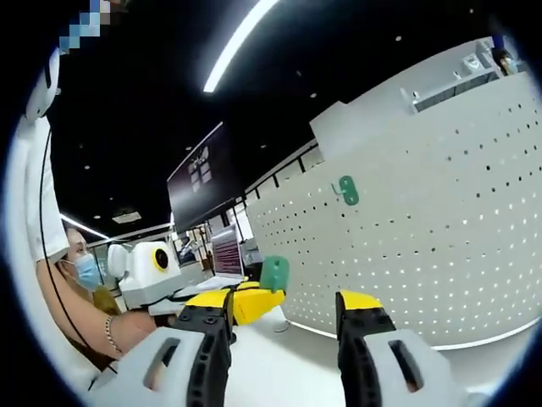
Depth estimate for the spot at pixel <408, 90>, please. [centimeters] I'd say 164.5 cm.
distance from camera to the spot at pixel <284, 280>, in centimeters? Estimated at 15.4 cm.
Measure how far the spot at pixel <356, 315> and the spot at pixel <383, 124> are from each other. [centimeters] Best guess: 283.3 cm.
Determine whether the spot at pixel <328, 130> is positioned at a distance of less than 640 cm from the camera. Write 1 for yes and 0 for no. 1
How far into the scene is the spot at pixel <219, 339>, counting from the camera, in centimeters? The camera is 6.0 cm from the spot at pixel <219, 339>.
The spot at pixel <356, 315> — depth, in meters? The spot at pixel <356, 315> sits about 0.073 m away.
